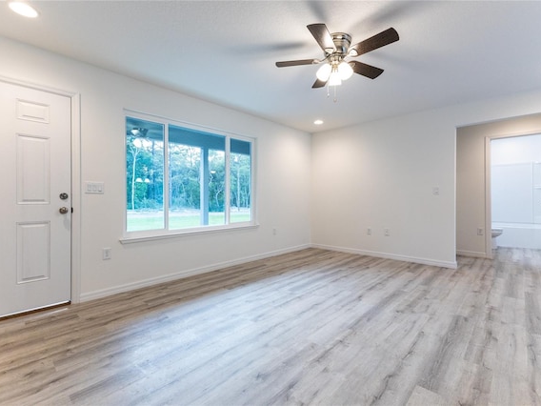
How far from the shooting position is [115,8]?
6.52ft

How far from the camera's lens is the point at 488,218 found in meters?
4.75

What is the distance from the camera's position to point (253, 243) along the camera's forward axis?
4630 mm

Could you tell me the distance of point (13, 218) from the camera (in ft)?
8.01

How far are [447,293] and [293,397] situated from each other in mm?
2478

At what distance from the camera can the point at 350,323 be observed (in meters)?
2.31

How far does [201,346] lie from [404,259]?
386 centimetres

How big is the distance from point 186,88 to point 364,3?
91.4 inches

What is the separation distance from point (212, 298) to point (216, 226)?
1450 millimetres

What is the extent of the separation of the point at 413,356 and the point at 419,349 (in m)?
0.13

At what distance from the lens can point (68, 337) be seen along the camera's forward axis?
82.1 inches

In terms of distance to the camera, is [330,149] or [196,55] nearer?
[196,55]

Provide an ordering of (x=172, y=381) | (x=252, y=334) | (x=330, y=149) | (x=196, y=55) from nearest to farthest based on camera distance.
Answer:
(x=172, y=381) → (x=252, y=334) → (x=196, y=55) → (x=330, y=149)

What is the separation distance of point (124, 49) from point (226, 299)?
8.81 feet

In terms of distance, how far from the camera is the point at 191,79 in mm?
3166

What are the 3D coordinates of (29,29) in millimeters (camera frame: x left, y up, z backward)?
(2046, 1473, -2254)

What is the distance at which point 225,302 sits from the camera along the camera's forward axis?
277 cm

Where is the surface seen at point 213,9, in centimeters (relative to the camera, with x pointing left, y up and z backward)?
(42, 145, -199)

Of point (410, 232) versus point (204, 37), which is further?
point (410, 232)

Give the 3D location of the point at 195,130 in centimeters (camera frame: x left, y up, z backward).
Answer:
(109, 107, -388)

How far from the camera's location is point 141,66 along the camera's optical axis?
9.36ft

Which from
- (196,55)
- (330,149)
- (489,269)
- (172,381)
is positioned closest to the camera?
(172,381)
